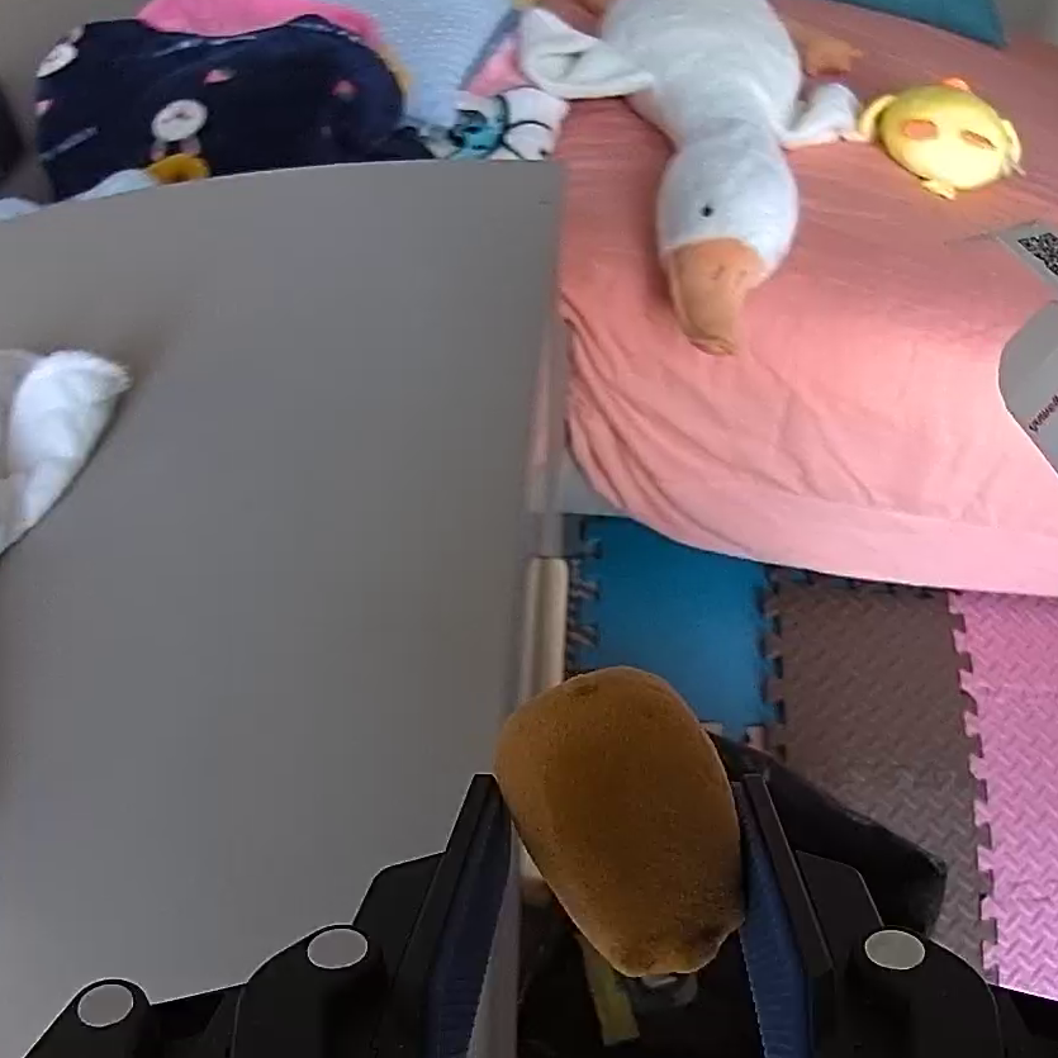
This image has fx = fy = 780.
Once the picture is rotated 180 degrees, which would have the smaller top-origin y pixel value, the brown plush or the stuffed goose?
the brown plush
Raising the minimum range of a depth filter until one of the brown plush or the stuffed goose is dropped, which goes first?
the brown plush
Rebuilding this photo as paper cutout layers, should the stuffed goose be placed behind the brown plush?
yes
